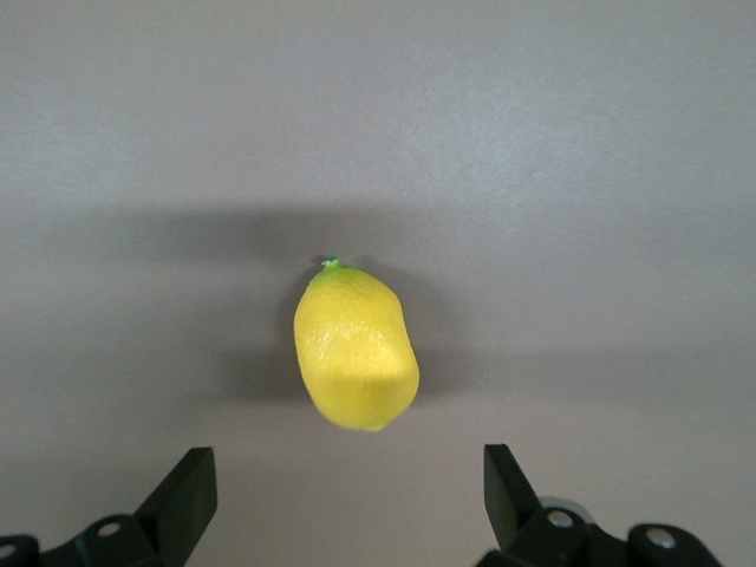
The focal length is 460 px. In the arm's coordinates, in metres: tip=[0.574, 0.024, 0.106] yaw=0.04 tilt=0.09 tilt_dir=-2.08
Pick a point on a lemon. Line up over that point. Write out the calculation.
Lemon: pixel (358, 363)
Spot straight below the gripper: (361, 391)
Offset right in the image ~ -0.001 m
Offset up in the image ~ 0.014 m
Image right, in the arm's axes = (cos(yaw), sin(yaw)) = (cos(0.04), sin(0.04)) = (0.999, 0.040)
Image up, in the arm's axes = (-sin(yaw), cos(yaw)) = (-0.040, 0.999)
Move = offset right * image right + offset up * image up = -0.001 * (0.999, 0.040) + 0.014 * (-0.040, 0.999) = (-0.002, 0.014) m
New position = tip + move = (0.574, 0.024) + (-0.002, 0.014) = (0.572, 0.038) m
Length of the move = sqrt((-0.002)**2 + 0.014**2) = 0.014 m
Lined up before moving (within 0.02 m)? 0.014 < 0.02, so yes
